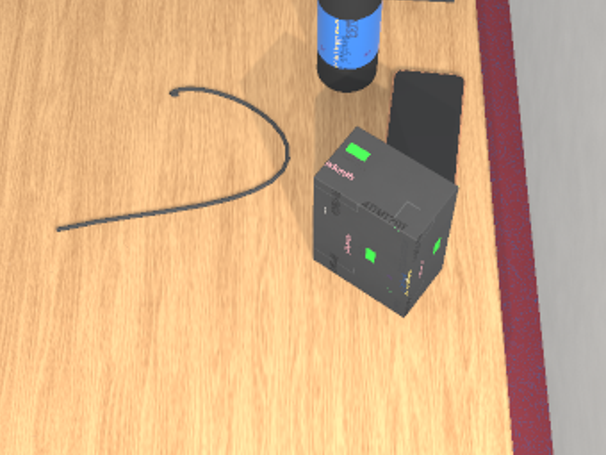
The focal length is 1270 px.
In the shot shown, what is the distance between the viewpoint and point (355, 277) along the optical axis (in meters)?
1.147

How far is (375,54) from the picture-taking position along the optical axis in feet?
4.051

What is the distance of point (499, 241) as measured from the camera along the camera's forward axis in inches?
73.43

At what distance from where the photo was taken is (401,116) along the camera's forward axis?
1242mm

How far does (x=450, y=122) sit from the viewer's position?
1.238m

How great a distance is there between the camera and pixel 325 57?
1230 millimetres

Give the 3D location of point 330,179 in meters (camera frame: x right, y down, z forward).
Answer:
(0.022, -0.039, 1.045)

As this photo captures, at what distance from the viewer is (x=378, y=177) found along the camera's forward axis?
1045 millimetres

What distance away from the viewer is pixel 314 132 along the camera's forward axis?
124.4 cm

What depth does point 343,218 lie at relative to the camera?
1.071 metres

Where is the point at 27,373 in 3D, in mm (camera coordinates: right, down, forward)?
(-247, 131, 1124)

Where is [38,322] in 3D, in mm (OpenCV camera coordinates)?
(-242, 87, 1148)
